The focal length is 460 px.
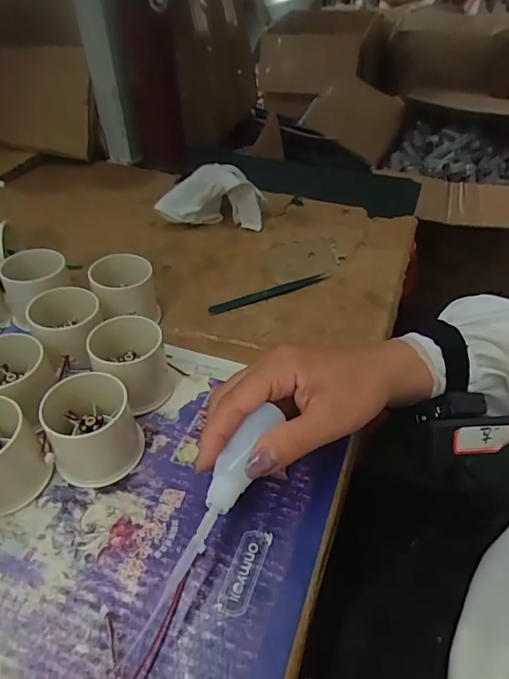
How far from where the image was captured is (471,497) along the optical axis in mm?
329

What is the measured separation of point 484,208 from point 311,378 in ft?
3.33

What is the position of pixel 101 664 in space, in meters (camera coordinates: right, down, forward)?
(-0.074, 0.157, 0.220)

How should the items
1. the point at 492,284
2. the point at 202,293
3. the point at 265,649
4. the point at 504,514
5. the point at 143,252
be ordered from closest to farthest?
the point at 265,649 < the point at 504,514 < the point at 202,293 < the point at 143,252 < the point at 492,284

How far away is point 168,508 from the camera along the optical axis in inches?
10.89

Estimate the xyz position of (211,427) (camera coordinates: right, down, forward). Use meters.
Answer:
(-0.025, 0.050, 0.260)

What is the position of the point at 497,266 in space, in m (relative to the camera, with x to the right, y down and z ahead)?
(0.717, -0.216, 1.342)

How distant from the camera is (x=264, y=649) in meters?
0.23

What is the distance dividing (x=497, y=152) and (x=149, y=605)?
1.80 metres

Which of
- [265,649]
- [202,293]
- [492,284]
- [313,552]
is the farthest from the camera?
[492,284]

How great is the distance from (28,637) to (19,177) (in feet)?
1.85

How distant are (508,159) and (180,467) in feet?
5.70

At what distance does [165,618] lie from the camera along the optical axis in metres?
0.23

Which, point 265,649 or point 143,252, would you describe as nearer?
point 265,649

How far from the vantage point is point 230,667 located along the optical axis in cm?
21.9

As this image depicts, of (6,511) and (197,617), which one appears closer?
(197,617)

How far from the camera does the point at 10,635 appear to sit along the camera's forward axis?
0.23 m

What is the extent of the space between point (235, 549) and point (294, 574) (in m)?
0.04

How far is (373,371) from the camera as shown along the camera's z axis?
10.90 inches

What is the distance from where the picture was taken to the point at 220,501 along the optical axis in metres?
0.24

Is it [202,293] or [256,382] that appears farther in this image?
[202,293]

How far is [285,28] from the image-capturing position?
86.90 inches

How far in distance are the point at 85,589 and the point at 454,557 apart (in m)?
0.24
